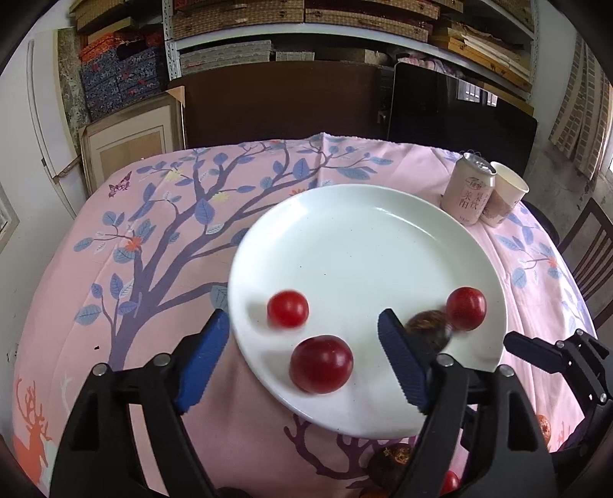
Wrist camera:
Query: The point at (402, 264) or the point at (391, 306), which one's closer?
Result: the point at (391, 306)
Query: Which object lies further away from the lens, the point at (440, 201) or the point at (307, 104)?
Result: the point at (307, 104)
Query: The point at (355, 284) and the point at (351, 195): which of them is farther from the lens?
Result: the point at (351, 195)
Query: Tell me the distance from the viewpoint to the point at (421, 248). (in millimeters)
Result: 237 mm
